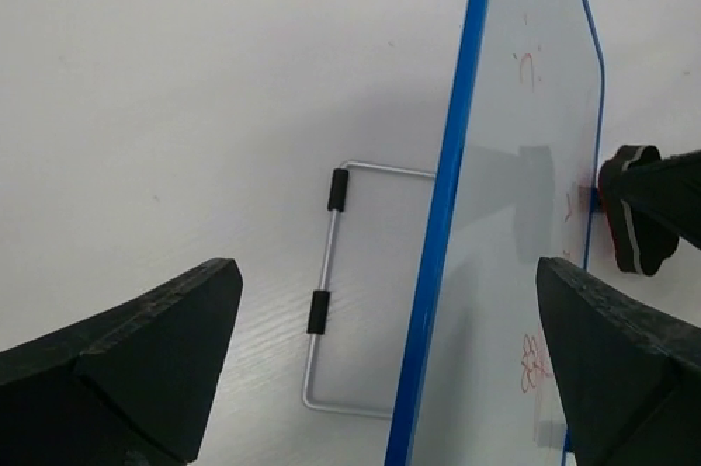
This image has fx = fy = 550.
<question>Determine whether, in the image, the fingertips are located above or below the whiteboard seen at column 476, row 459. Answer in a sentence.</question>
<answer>The fingertips appear above the whiteboard seen at column 476, row 459 in the image.</answer>
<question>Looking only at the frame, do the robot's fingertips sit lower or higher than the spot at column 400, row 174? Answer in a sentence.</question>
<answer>In the frame, the robot's fingertips appear lower than the spot at column 400, row 174.</answer>
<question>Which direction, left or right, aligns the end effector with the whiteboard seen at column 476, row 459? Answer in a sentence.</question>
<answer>The side of the gripper that the whiteboard seen at column 476, row 459 is on is the right.</answer>
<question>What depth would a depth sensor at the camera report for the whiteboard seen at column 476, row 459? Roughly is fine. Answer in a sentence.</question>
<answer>The estimated depth of the whiteboard seen at column 476, row 459 from the camera is 16 centimeters.</answer>
